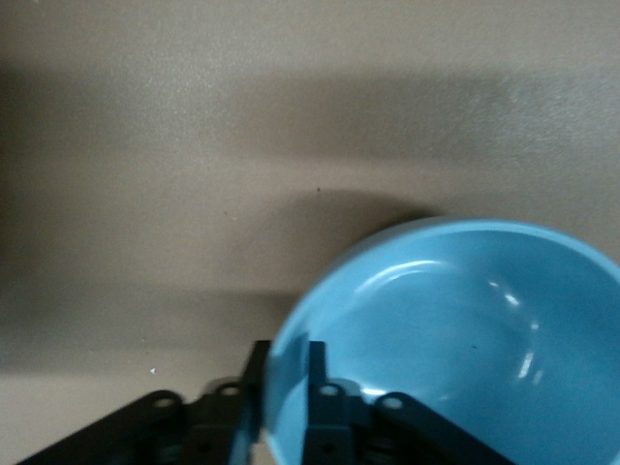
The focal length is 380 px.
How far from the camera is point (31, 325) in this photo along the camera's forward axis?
174 millimetres

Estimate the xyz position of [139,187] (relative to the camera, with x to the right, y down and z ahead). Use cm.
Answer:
(-7.1, -2.0, 15.4)

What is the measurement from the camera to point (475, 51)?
14.0 centimetres

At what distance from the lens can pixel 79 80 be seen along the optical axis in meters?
0.141

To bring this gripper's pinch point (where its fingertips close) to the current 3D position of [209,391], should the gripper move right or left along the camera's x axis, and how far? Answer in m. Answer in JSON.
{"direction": "left", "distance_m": 0.023}

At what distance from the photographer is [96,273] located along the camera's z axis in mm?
166

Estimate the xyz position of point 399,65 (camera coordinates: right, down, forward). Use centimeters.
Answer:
(3.3, -6.5, 14.1)

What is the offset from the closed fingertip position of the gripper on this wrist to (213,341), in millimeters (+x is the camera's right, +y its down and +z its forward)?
(-37, -12, 14)

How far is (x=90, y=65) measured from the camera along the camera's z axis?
13.9cm

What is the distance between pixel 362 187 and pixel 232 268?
6.7 cm

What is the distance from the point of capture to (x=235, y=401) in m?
0.112

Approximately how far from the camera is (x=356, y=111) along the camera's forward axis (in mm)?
146

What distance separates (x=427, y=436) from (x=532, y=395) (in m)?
0.085

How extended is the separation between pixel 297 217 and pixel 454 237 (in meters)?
0.063

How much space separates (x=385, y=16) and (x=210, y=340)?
0.511 ft

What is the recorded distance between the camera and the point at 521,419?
0.503 feet

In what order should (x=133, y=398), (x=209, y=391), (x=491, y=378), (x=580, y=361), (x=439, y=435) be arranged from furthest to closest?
1. (x=133, y=398)
2. (x=491, y=378)
3. (x=580, y=361)
4. (x=209, y=391)
5. (x=439, y=435)

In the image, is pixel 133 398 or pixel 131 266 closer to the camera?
pixel 131 266

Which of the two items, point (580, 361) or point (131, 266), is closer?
point (580, 361)

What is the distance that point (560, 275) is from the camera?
5.34 inches

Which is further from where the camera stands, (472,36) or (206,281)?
(206,281)

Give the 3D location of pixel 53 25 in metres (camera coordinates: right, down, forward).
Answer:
(-0.094, -0.076, 0.135)

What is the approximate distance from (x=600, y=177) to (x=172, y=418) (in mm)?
185

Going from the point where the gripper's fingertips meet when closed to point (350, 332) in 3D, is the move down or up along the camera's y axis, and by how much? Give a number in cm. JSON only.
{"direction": "up", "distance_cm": 2.0}

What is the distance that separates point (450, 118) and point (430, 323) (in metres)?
0.085

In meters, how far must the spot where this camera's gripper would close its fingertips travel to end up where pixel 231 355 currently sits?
0.034

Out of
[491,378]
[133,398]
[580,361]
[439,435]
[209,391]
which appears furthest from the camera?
[133,398]
